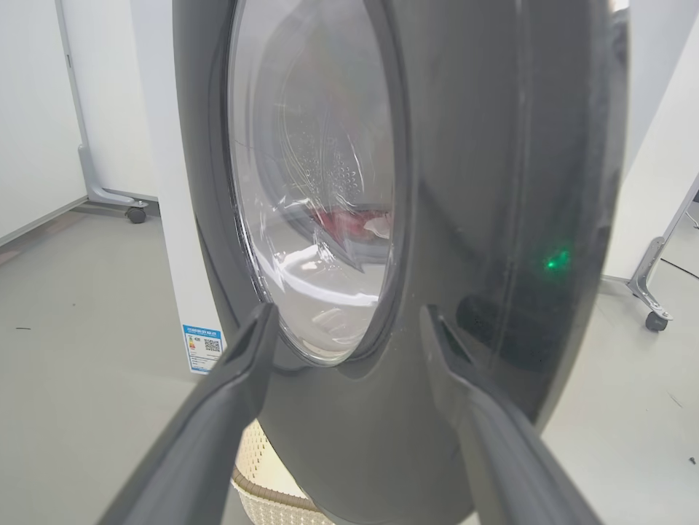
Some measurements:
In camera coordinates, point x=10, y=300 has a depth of 0.801 meters.
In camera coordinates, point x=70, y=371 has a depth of 0.650 meters.
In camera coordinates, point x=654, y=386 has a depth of 0.791 meters.
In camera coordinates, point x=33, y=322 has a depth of 0.748 meters.
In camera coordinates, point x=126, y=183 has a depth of 1.175 meters.
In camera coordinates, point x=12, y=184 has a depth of 0.888 meters.
